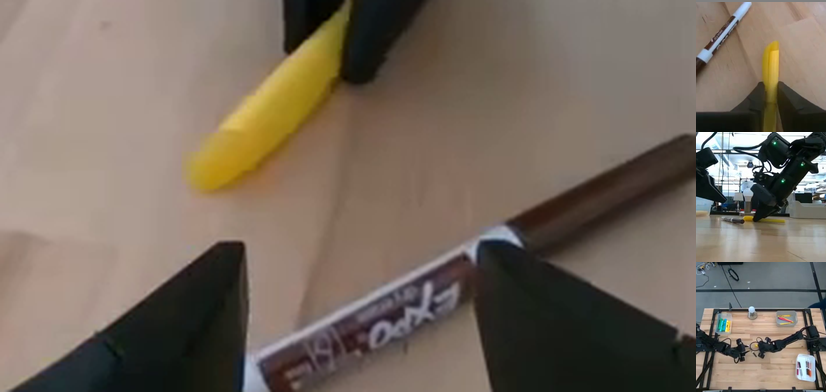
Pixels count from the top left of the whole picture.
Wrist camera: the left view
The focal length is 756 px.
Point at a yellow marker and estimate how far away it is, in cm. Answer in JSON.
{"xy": [264, 122], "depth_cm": 18.7}
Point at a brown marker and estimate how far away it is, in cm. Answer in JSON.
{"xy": [424, 297], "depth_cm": 15.7}
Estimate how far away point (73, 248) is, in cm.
18.5
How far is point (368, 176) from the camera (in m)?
0.183
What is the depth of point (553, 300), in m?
0.083
